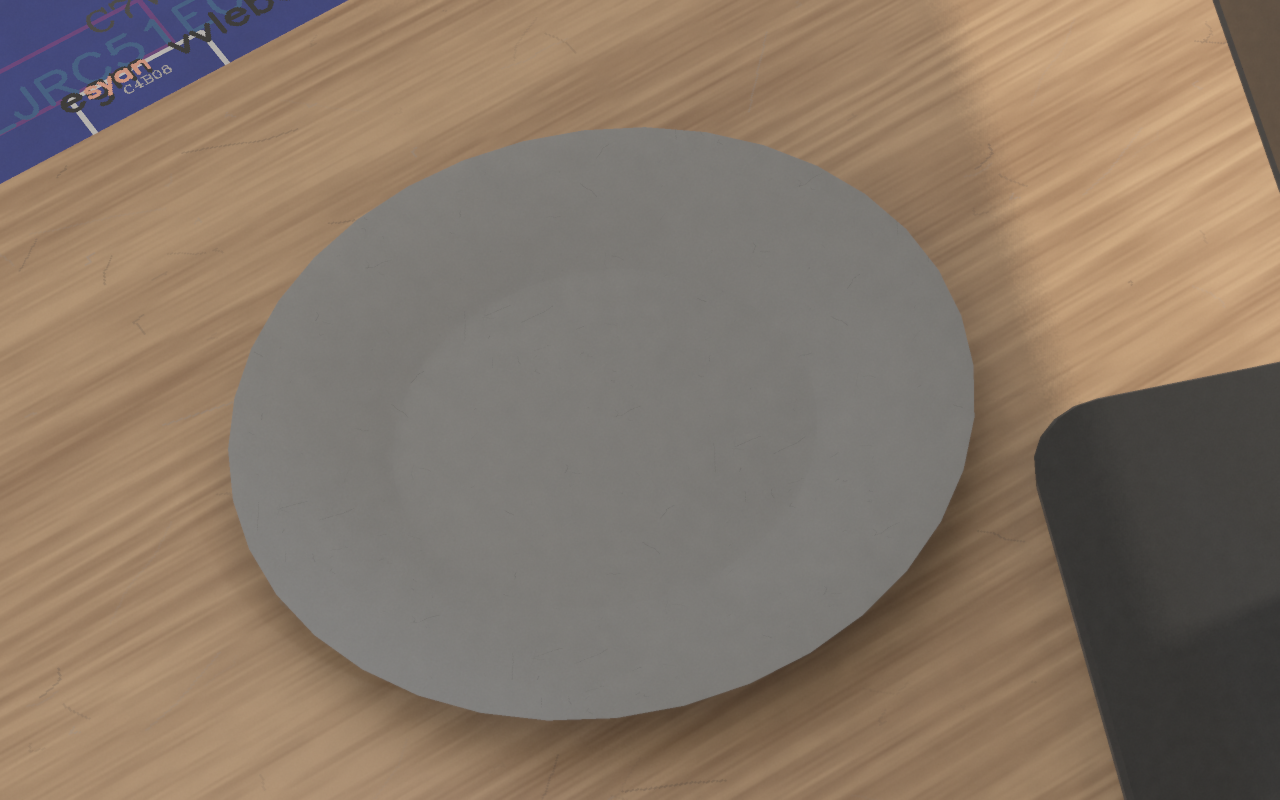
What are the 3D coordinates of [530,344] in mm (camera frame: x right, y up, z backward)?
(-36, 18, -1377)

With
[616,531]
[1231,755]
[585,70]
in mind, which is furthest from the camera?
[585,70]

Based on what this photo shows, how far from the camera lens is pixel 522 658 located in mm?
1289

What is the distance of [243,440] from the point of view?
134.9 cm

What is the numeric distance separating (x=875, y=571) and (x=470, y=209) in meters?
0.208

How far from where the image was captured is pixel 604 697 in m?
1.271

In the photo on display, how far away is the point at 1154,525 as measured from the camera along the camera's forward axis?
4.247 ft

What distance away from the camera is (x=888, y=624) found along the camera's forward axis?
4.250 feet

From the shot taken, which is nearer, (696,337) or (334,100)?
(696,337)

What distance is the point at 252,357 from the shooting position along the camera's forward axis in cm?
137.0

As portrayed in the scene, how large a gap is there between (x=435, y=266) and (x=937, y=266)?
0.544 feet

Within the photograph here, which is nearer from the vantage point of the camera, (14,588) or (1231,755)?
(1231,755)

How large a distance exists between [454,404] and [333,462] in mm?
46

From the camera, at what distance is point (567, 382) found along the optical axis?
1.365 meters

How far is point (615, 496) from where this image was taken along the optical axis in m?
1.334

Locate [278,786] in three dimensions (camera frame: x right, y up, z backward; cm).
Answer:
(-11.0, -11.8, -128.5)

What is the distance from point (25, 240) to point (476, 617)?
0.240 meters
